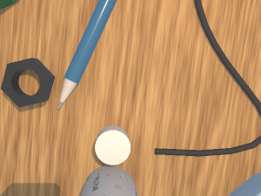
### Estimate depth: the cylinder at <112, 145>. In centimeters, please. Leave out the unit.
26.1

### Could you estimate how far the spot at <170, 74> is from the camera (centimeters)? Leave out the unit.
28.3

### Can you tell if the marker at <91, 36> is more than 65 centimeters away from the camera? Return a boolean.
false

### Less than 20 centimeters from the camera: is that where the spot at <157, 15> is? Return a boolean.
false

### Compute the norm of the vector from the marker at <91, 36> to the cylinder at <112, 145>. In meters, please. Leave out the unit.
0.096

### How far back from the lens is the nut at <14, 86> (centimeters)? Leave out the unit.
26.1

